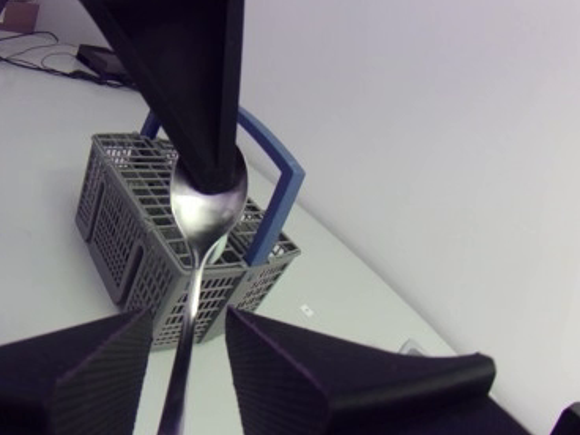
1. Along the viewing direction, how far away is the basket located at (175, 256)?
Maybe 25.4 centimeters.
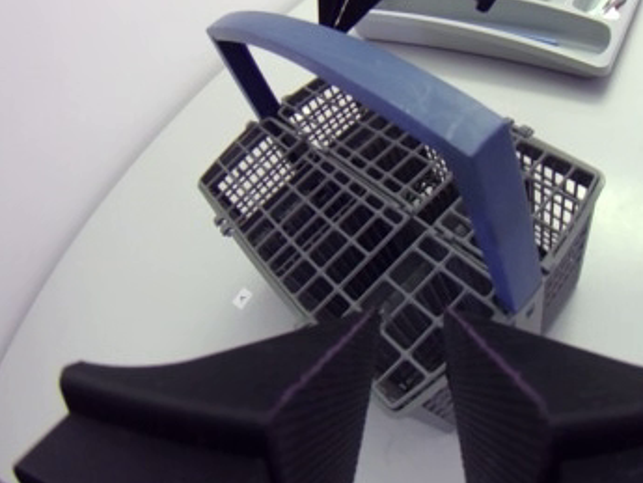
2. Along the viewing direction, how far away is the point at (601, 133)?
Maybe 30.6 centimeters.
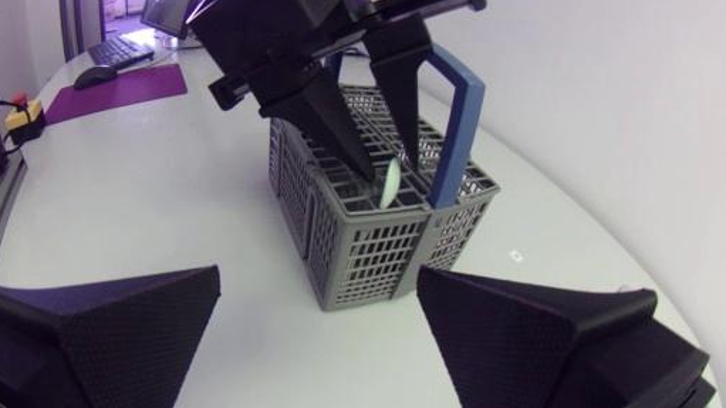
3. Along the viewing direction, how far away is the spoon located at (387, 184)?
Maybe 19.4 centimeters.
